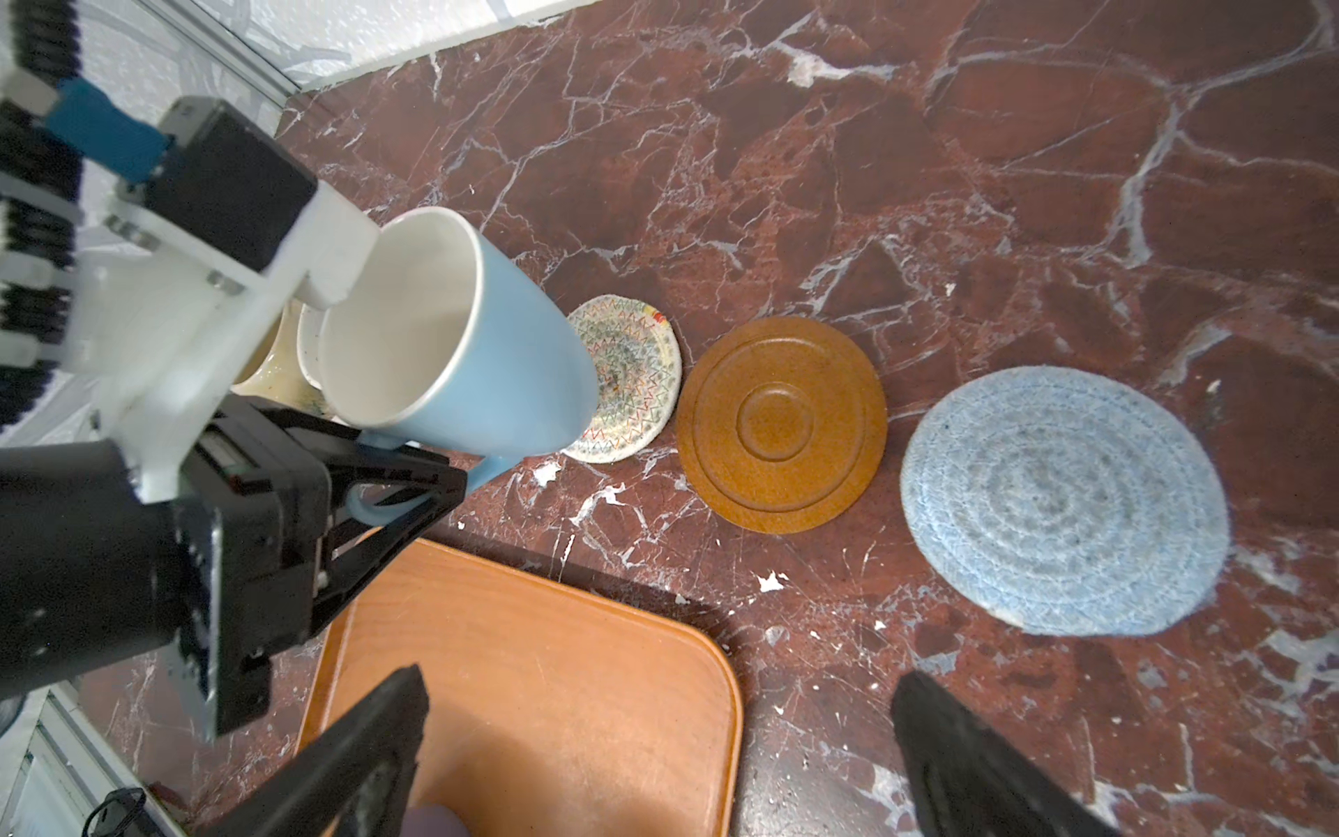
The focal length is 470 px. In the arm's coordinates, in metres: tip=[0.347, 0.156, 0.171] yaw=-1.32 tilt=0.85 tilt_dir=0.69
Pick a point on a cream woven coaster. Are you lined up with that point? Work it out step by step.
Cream woven coaster: pixel (630, 388)
Going straight down, the gripper lands at: (786, 614)
Gap right in the picture ≈ -0.084 m
Gap up in the picture ≈ 0.122 m
Picture right, in the arm's axes = (cos(yaw), sin(yaw)) = (cos(-1.32), sin(-1.32)) = (0.248, -0.969)
Picture up, in the arm's axes = (-sin(yaw), cos(yaw)) = (0.969, 0.248)
Move = gap right × picture right + gap up × picture up = -0.084 × (0.248, -0.969) + 0.122 × (0.969, 0.248) = (0.097, 0.112) m
New position = tip + move = (0.347, 0.156) + (0.097, 0.112) = (0.444, 0.268) m
Length of the move = √(0.097² + 0.112²) = 0.148 m
Lined up (within 0.02 m)? 0.148 ≥ 0.02, so no
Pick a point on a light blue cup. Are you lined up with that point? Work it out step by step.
Light blue cup: pixel (464, 340)
Going straight down, the gripper lands at: (786, 614)
Gap right in the picture ≈ -0.071 m
Gap up in the picture ≈ 0.089 m
Picture right, in the arm's axes = (cos(yaw), sin(yaw)) = (cos(-1.32), sin(-1.32)) = (0.248, -0.969)
Picture up, in the arm's axes = (-sin(yaw), cos(yaw)) = (0.969, 0.248)
Move = gap right × picture right + gap up × picture up = -0.071 × (0.248, -0.969) + 0.089 × (0.969, 0.248) = (0.069, 0.091) m
New position = tip + move = (0.347, 0.156) + (0.069, 0.091) = (0.416, 0.247) m
Length of the move = √(0.069² + 0.091²) = 0.114 m
Lined up (within 0.02 m)? 0.114 ≥ 0.02, so no
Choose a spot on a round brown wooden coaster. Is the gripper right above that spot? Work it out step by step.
Round brown wooden coaster: pixel (782, 424)
Going straight down, the gripper lands at: (786, 614)
Gap right in the picture ≈ 0.006 m
Gap up in the picture ≈ 0.089 m
Picture right, in the arm's axes = (cos(yaw), sin(yaw)) = (cos(-1.32), sin(-1.32)) = (0.248, -0.969)
Picture up, in the arm's axes = (-sin(yaw), cos(yaw)) = (0.969, 0.248)
Move = gap right × picture right + gap up × picture up = 0.006 × (0.248, -0.969) + 0.089 × (0.969, 0.248) = (0.088, 0.016) m
New position = tip + move = (0.347, 0.156) + (0.088, 0.016) = (0.435, 0.172) m
Length of the move = √(0.088² + 0.016²) = 0.089 m
Lined up (within 0.02 m)? 0.089 ≥ 0.02, so no
